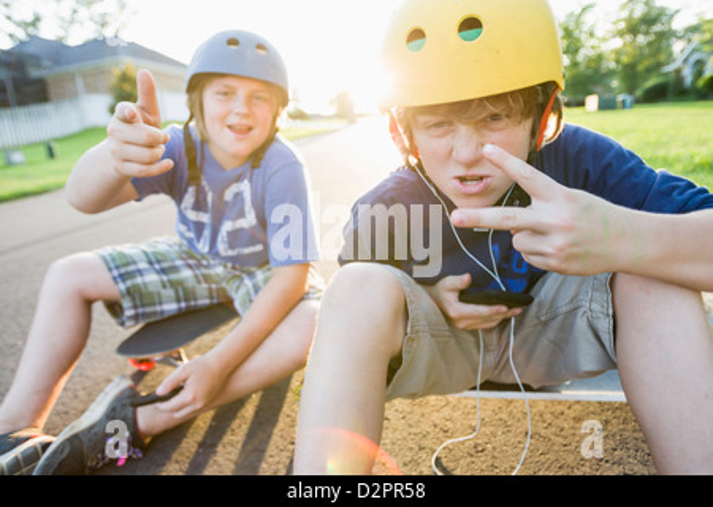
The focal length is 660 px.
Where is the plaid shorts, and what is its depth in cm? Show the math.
Position in the image: (181, 281)
Edge pixels: (111, 276), (322, 285)
Size in the image = sqrt((322 - 111)**2 + (285 - 276)**2) = 211 px
Actual size ~ 45.3 cm
Distance = focal length * actual size / size in the image = 660 * 45.3 / 211 = 141.7 cm
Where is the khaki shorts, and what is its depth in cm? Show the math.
Position in the image: (534, 335)
Edge pixels: (392, 362), (612, 322)
Size in the image = sqrt((612 - 392)**2 + (362 - 322)**2) = 224 px
Actual size ~ 33.0 cm
Distance = focal length * actual size / size in the image = 660 * 33.0 / 224 = 97.2 cm
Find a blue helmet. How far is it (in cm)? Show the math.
Position in the image: (240, 59)
Edge pixels: (195, 53), (285, 68)
Size in the image = sqrt((285 - 195)**2 + (68 - 53)**2) = 91 px
Actual size ~ 18.7 cm
Distance = focal length * actual size / size in the image = 660 * 18.7 / 91 = 135.6 cm
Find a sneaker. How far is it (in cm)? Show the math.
Position in the image: (97, 434)
Edge pixels: (35, 474), (138, 396)
Size in the image = sqrt((138 - 35)**2 + (474 - 396)**2) = 129 px
Actual size ~ 23.1 cm
Distance = focal length * actual size / size in the image = 660 * 23.1 / 129 = 118.2 cm
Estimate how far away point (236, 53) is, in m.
1.34
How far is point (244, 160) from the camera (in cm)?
143.3
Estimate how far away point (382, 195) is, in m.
1.09
